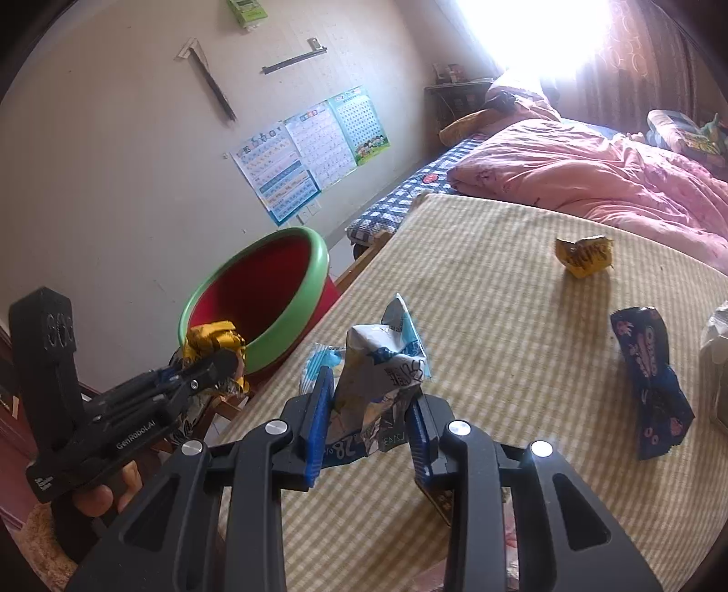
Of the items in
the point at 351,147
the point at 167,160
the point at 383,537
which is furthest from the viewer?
the point at 351,147

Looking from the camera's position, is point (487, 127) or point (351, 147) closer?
point (487, 127)

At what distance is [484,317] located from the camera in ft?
0.806

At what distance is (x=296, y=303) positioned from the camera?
28.3 centimetres

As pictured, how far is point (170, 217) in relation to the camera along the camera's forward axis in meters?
1.173

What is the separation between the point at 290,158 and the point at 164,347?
1.391 m

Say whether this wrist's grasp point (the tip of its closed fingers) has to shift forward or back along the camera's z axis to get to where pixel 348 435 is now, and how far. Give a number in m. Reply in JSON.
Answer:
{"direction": "back", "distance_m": 0.033}

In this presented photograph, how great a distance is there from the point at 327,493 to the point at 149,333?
1640 millimetres

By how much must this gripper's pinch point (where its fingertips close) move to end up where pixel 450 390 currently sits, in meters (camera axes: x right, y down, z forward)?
(0.069, 0.031, 0.085)

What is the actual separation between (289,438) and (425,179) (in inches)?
50.19

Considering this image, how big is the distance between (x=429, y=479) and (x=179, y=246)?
1630mm

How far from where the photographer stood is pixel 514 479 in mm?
60

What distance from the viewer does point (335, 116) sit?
1594mm

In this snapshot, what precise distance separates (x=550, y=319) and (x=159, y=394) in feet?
0.972

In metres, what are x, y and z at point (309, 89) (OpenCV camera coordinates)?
(-0.355, -1.411, 1.381)

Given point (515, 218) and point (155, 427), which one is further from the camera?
point (515, 218)

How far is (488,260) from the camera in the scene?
288 millimetres

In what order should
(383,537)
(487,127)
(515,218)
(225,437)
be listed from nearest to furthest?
(383,537)
(225,437)
(515,218)
(487,127)

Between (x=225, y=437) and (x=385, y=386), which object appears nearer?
(x=385, y=386)

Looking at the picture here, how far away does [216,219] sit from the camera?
1364 millimetres

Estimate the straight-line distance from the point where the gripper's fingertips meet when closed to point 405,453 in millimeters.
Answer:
104

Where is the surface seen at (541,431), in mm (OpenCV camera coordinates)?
(131, 92, 162)

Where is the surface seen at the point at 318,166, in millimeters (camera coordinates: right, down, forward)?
(-305, -926, 1668)

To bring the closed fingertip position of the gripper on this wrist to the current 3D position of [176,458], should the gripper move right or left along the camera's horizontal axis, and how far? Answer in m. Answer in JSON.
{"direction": "left", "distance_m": 0.053}

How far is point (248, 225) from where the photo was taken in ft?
4.950

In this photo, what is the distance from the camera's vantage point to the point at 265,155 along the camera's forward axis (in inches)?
55.28

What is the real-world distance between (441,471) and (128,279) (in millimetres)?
1677
